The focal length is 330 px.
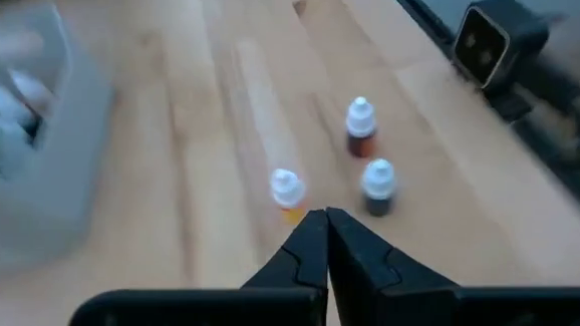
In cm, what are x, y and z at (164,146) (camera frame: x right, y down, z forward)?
(-10.6, -1.4, 27.3)

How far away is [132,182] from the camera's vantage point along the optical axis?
0.260 m

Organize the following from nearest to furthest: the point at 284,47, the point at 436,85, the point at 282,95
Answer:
the point at 436,85 → the point at 282,95 → the point at 284,47

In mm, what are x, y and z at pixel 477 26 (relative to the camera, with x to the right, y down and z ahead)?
(124, -91, 212)

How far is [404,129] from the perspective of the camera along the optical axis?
23.7 centimetres

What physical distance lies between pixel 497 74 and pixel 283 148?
154 mm

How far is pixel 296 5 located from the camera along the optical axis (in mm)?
348

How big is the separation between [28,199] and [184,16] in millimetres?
266

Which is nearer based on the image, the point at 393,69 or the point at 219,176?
the point at 219,176

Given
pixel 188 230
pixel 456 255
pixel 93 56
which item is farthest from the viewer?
pixel 93 56

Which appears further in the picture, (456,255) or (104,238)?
(104,238)

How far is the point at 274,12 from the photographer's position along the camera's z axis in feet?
1.140

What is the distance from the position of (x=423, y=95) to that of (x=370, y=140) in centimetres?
7.3

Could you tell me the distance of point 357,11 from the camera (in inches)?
12.65

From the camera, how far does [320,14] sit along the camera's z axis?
1.085 feet

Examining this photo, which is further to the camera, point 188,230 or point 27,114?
point 27,114

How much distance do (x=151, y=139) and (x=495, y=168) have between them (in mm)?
264

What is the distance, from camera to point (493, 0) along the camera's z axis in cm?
20.8

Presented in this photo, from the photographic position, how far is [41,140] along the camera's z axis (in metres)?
0.216

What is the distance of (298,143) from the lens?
248 millimetres

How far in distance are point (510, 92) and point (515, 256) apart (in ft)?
0.377

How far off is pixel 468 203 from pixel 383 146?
65 mm

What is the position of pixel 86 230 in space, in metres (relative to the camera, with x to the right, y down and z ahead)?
(-0.152, 0.050, 0.243)
